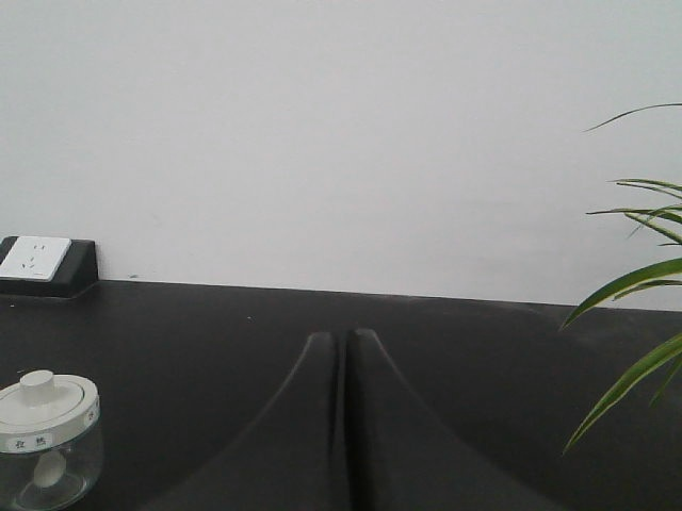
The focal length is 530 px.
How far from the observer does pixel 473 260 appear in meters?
0.88

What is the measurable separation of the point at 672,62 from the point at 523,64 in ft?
0.73

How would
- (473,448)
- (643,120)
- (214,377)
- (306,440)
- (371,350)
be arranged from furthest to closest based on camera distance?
(643,120), (214,377), (473,448), (371,350), (306,440)

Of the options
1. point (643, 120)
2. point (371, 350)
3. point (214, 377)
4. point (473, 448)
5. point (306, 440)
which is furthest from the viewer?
point (643, 120)

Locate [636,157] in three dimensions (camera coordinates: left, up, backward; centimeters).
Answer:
(-47.1, 12.4, -84.6)

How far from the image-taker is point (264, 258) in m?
0.88

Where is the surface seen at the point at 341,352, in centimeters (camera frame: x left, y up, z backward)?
(0.0, -2.5, -11.3)

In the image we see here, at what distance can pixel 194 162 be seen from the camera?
839mm

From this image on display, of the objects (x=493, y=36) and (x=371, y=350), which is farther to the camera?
(x=493, y=36)

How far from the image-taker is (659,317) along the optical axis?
88.4 centimetres

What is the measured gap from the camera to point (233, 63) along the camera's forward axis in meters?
0.79

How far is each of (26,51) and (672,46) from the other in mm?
960

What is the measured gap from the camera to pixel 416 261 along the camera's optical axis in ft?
2.89

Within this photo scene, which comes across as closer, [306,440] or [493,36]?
[306,440]

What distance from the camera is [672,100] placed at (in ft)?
2.68

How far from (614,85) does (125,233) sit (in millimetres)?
804

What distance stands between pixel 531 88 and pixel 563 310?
1.185 feet

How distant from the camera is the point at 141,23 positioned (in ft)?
2.54

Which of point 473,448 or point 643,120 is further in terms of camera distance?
point 643,120

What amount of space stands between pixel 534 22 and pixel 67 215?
0.78 meters

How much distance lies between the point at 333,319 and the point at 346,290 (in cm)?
12.9

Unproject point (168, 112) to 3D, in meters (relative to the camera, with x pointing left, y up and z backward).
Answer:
(0.263, 0.190, -0.817)

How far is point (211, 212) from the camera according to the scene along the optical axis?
86.1 centimetres
